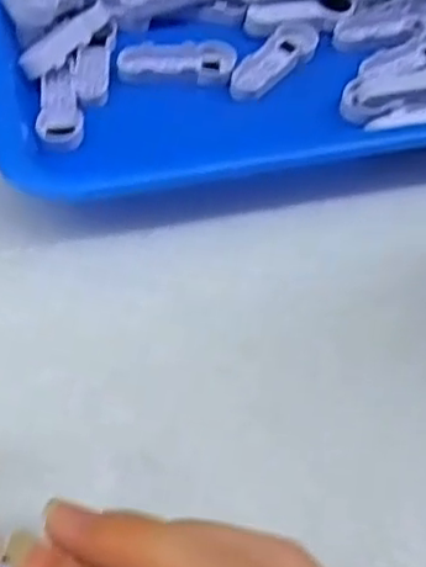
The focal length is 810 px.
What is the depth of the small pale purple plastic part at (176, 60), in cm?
35.9
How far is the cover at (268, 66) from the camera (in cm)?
36.4
